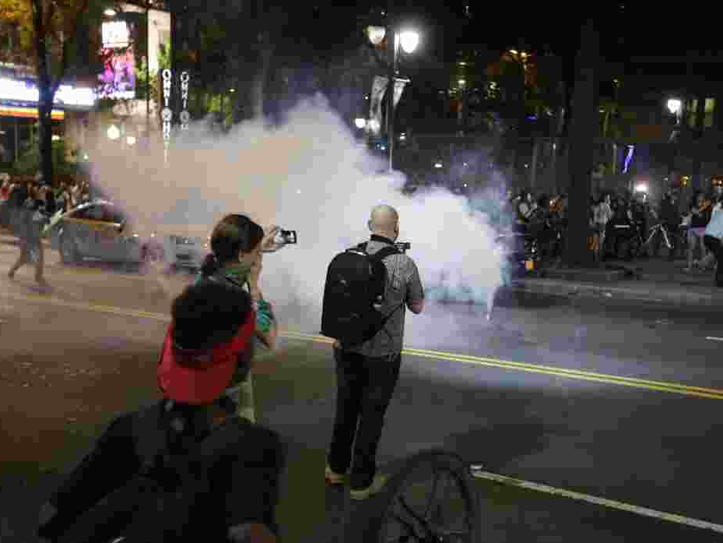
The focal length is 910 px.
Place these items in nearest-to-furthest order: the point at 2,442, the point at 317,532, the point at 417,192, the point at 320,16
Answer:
the point at 317,532 → the point at 2,442 → the point at 417,192 → the point at 320,16

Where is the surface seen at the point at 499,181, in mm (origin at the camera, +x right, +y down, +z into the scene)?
(3917, -2545, 25910)

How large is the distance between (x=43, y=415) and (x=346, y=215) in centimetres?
664

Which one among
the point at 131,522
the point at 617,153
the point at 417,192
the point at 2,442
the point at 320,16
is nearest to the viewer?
the point at 131,522

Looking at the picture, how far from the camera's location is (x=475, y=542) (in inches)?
156

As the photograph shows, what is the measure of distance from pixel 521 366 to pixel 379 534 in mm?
6433

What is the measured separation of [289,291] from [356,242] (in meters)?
1.82

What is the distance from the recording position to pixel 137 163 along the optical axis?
2052cm

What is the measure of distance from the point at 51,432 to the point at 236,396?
3.55 meters

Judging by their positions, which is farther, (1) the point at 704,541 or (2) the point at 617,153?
(2) the point at 617,153

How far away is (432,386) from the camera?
8.66 meters

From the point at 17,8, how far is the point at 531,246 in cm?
2076

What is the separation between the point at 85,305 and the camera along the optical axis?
520 inches

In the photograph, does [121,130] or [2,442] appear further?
[121,130]

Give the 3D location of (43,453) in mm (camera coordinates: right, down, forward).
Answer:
(-2292, 1314, 6535)

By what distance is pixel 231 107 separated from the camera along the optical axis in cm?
3279

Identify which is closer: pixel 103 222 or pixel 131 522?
pixel 131 522

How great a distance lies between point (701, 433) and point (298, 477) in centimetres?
330

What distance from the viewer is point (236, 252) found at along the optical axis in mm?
4278

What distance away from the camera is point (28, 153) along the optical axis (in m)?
37.9

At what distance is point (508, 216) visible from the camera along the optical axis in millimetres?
19306

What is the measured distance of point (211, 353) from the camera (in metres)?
2.43

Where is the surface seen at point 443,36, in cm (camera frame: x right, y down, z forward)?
(236, -679, 2628)
